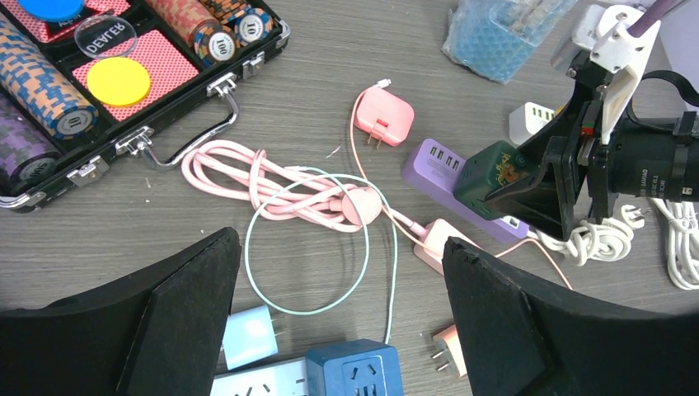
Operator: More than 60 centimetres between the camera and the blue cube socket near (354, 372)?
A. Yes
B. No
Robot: B
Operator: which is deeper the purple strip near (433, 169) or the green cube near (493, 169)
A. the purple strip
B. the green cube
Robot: A
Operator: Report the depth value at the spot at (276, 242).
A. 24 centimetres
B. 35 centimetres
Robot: B
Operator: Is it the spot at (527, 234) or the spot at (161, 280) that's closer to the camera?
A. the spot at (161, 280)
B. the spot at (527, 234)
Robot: A
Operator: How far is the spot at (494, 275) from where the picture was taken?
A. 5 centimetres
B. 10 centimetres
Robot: B
